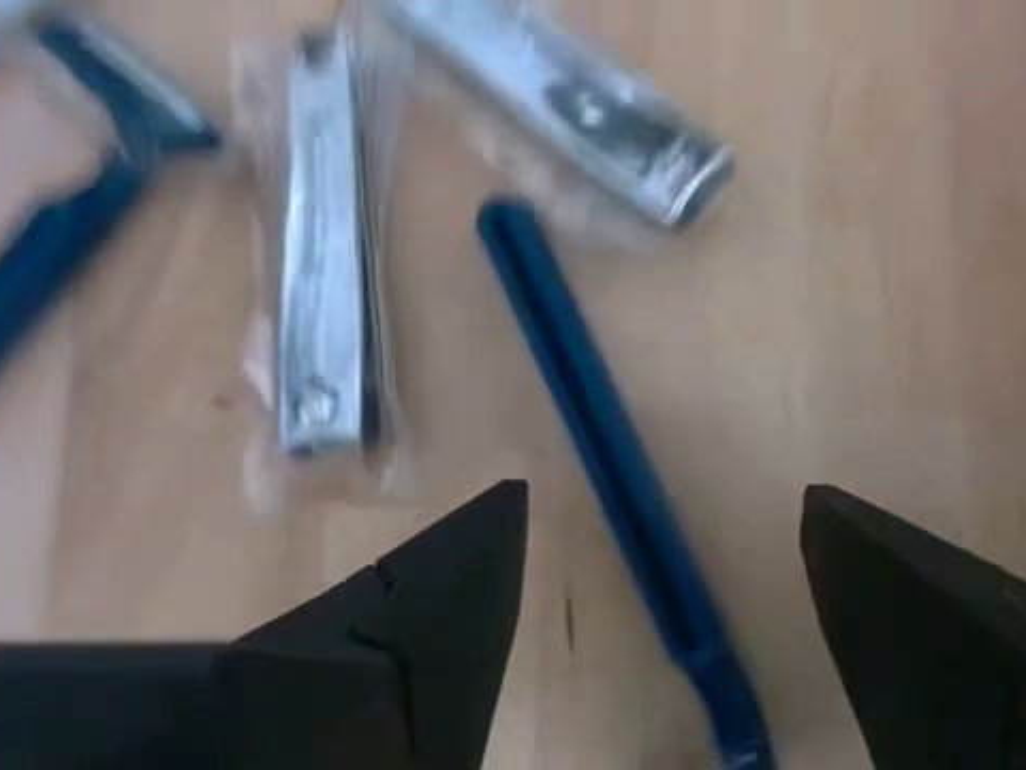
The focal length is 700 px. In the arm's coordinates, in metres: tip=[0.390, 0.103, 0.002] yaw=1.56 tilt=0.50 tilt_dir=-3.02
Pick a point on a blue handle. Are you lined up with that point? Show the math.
Blue handle: at (37, 266)
Going straight down, the gripper lands at: (681, 504)
Error right in the image ≈ -0.117 m
Error up in the image ≈ 0.043 m
Image right, in the arm's axes = (cos(yaw), sin(yaw)) = (cos(1.56), sin(1.56)) = (0.011, 1.000)
Image up, in the arm's axes = (-sin(yaw), cos(yaw)) = (-1.000, 0.011)
Move = error right × image right + error up × image up = -0.117 × (0.011, 1.000) + 0.043 × (-1.000, 0.011) = (-0.044, -0.117) m
Goal = tip + move = (0.390, 0.103) + (-0.044, -0.117) = (0.346, -0.014) m
Distance to move = √((-0.044)² + (-0.117)²) = 0.125 m
Lined up (within 0.02 m)? 0.125 ≥ 0.02, so no
